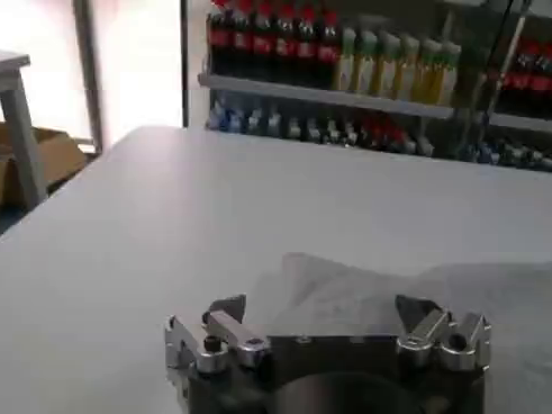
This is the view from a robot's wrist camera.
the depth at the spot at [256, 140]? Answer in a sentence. The depth is 0.57 meters.
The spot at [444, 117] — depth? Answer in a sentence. I'd say 1.28 meters.
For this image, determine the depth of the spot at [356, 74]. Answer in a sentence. Its depth is about 1.24 meters.
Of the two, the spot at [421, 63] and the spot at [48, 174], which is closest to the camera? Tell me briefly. The spot at [421, 63], I think.
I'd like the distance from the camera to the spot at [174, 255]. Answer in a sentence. Its depth is about 0.31 meters.
